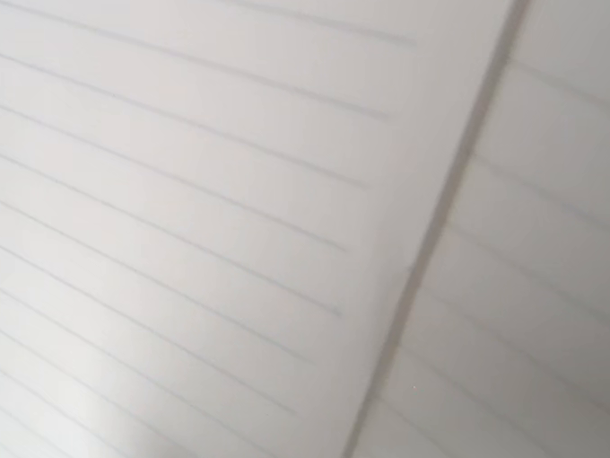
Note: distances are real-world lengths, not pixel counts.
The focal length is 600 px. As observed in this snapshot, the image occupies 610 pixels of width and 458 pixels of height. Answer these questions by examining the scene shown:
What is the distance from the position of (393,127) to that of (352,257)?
1.7 cm

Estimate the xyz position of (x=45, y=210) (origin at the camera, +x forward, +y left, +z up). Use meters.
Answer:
(0.102, 0.046, 0.003)

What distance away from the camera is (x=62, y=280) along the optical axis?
0.103 m

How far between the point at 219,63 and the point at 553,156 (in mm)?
43

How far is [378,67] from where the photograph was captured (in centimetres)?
8.0

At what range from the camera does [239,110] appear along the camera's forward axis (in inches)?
3.40

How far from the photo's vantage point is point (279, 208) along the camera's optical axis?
8.7 cm

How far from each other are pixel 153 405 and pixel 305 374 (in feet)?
0.096

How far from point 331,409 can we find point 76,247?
0.164 feet

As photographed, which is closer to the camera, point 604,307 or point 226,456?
point 604,307

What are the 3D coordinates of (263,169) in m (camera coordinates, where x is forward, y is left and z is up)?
(0.087, 0.007, 0.008)

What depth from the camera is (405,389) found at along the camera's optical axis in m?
0.086

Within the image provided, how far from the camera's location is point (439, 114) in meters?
0.079

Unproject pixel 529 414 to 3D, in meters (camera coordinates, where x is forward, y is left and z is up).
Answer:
(0.081, -0.028, -0.022)

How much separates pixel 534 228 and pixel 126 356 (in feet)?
0.214

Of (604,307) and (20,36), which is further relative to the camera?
(20,36)

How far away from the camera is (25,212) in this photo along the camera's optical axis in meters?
0.103

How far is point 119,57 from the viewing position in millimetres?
92

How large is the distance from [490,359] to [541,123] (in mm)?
27

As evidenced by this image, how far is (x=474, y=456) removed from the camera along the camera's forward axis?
0.084 meters
